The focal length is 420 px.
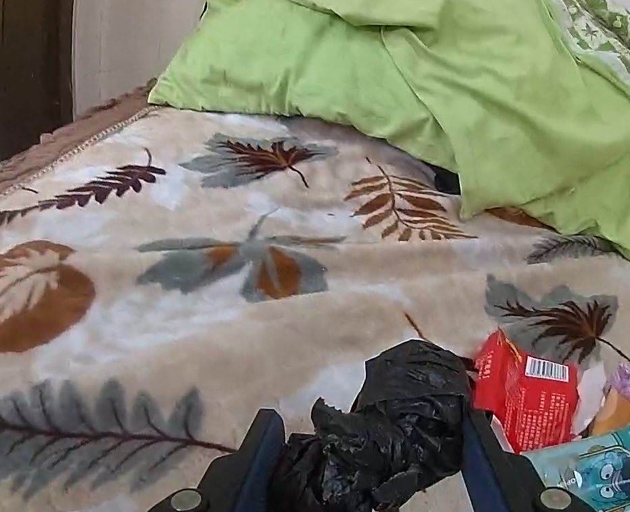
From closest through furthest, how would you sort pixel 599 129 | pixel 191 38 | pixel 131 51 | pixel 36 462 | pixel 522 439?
pixel 36 462
pixel 522 439
pixel 599 129
pixel 191 38
pixel 131 51

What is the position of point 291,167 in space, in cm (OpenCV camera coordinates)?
(-2.6, -9.3, 43.2)

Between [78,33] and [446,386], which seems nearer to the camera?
[446,386]

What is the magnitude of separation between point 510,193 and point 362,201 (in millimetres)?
166

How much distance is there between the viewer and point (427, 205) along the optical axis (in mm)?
411

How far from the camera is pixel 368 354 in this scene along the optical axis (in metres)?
0.237

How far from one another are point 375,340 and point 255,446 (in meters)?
0.161

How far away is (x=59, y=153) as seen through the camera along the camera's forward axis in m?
0.426

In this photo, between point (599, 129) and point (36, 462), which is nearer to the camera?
point (36, 462)

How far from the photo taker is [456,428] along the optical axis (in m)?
0.099

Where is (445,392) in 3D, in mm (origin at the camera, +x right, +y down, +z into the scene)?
(36, 37, 107)

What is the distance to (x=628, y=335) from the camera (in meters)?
0.296

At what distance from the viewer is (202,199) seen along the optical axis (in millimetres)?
372

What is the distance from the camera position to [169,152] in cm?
43.9

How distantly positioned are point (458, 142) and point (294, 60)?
21.7cm

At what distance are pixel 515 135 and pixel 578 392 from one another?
0.295 metres

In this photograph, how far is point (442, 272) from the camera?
0.316 m

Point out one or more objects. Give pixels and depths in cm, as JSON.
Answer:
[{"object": "bunched green duvet", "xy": [475, 83], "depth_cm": 40.3}, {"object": "leaf-patterned blanket", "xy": [103, 280], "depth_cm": 25.5}, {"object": "crumpled black plastic bag", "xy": [374, 443], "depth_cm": 9.5}, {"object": "red box", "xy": [523, 395], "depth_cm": 21.4}, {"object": "teal packet", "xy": [611, 470], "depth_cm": 14.1}]
